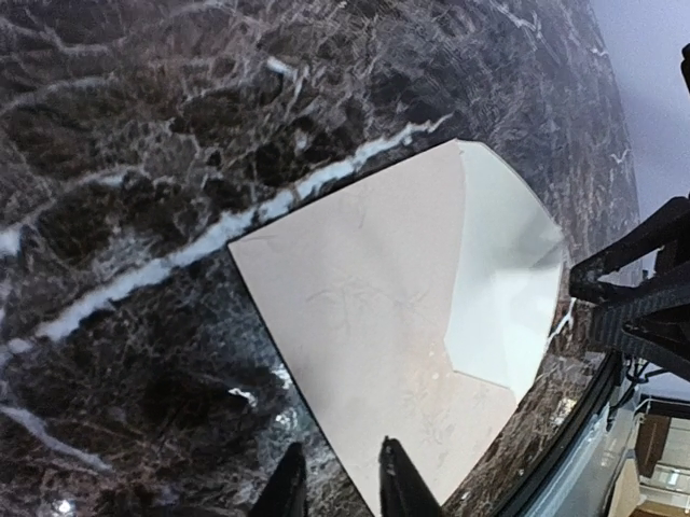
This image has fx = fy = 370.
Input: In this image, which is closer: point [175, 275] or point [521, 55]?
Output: point [175, 275]
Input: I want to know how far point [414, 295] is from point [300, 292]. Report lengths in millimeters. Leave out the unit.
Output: 49
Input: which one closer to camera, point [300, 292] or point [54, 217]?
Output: point [54, 217]
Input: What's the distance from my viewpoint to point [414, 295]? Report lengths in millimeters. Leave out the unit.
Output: 139
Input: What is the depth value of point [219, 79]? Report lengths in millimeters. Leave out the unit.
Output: 96
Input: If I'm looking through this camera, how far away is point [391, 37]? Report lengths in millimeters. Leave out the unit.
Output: 136
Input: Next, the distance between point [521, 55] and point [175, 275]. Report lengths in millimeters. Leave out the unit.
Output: 258
